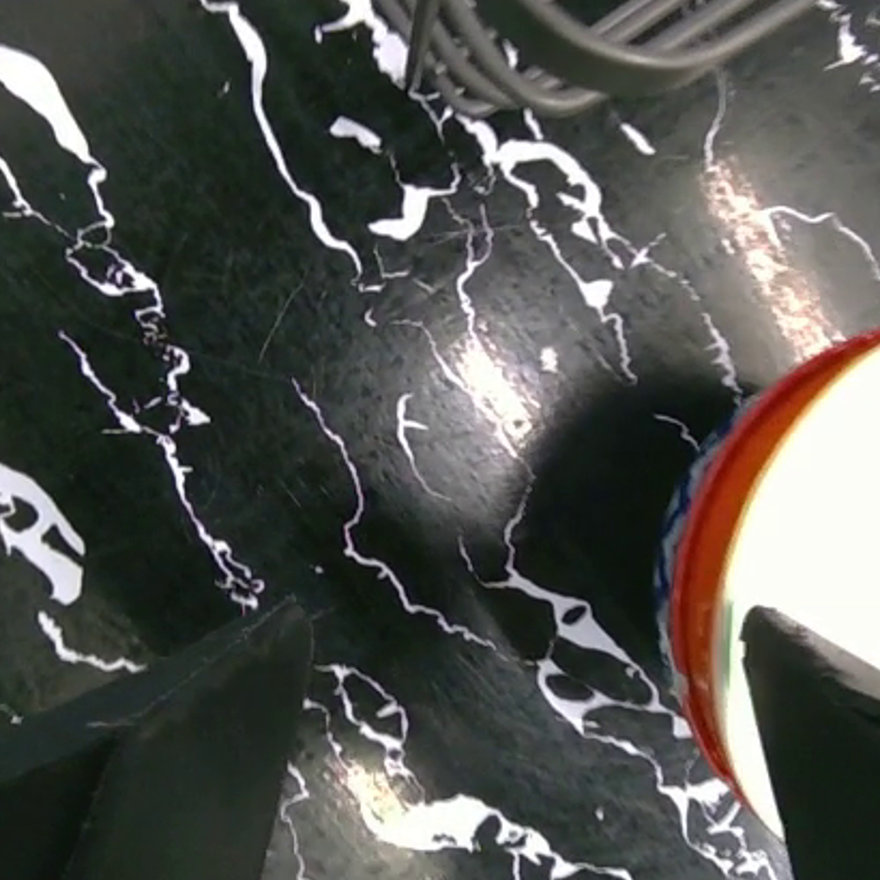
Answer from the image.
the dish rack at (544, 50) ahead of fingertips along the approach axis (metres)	0.014
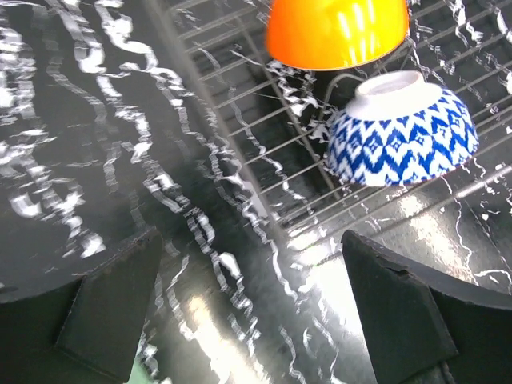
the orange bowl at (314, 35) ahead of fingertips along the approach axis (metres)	0.158
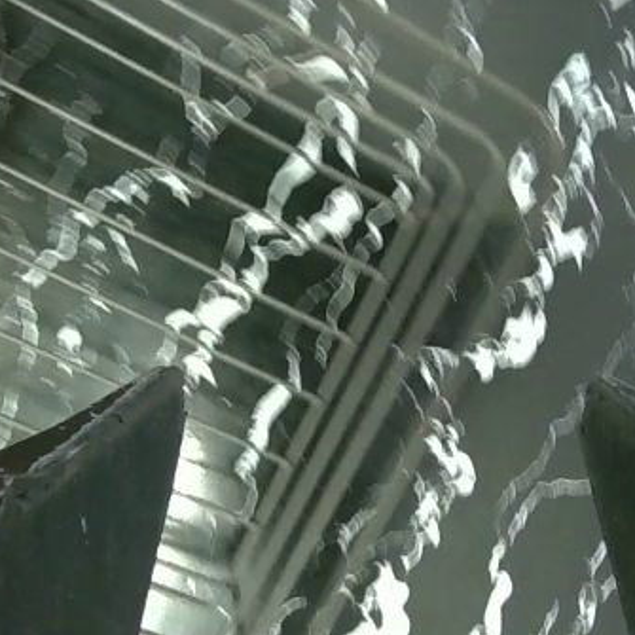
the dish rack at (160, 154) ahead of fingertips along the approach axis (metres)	0.174
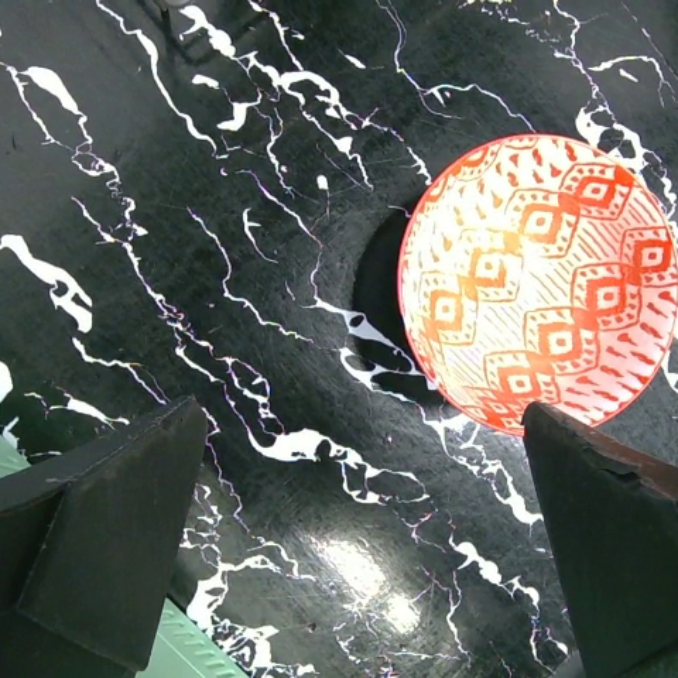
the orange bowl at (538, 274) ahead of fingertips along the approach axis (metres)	0.112
